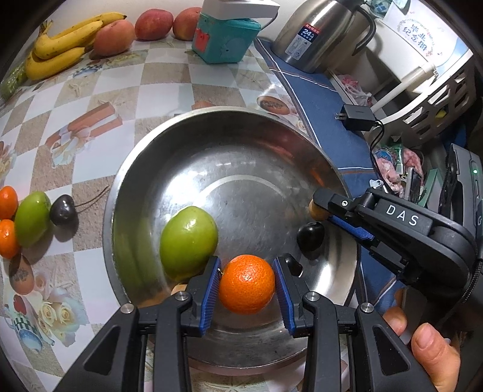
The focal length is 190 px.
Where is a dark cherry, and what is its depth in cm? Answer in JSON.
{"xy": [310, 237], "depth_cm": 16.8}
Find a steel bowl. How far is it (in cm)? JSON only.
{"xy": [145, 157], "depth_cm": 12.1}
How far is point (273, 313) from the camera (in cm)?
15.3
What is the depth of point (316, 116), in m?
0.271
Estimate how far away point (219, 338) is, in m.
0.125
